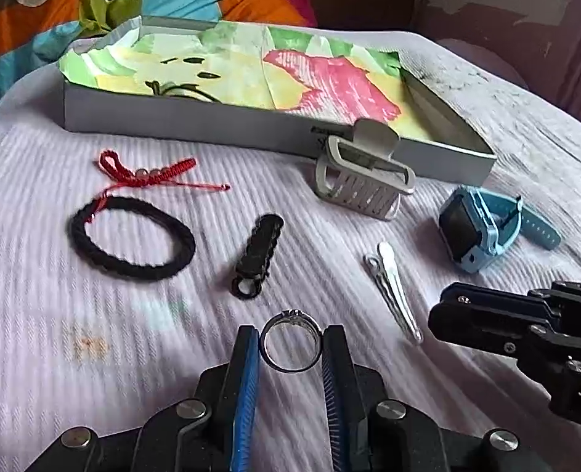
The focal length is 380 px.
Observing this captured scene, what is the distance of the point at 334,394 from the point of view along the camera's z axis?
0.284ft

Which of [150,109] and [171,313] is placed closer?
[171,313]

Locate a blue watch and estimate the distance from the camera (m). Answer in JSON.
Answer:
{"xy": [488, 229], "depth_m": 0.206}

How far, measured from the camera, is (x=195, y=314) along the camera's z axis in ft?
0.46

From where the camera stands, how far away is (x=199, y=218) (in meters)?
0.18

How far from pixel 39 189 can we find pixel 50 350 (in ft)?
0.29

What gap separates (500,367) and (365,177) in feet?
0.43

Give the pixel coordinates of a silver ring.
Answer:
[291,347]

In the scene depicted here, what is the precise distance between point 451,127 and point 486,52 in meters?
1.10

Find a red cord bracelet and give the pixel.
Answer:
[156, 175]

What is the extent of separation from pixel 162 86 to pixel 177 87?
1.3cm

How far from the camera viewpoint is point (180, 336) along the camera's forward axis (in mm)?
129

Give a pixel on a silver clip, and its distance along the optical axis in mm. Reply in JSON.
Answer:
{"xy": [393, 294], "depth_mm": 183}

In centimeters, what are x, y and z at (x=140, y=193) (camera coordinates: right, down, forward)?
(-7.7, -2.2, 18.3)

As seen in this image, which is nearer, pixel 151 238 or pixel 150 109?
pixel 151 238

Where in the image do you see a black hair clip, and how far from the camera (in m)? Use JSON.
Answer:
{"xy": [257, 261], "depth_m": 0.167}

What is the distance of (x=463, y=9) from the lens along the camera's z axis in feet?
4.34

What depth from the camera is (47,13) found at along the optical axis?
2.702 feet

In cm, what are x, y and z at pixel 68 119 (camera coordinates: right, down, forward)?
(-14.6, -7.7, 21.0)

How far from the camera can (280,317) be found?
145 millimetres

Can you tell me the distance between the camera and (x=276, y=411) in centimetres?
11.6

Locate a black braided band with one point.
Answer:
[132, 236]

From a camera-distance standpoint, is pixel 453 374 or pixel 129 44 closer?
pixel 453 374
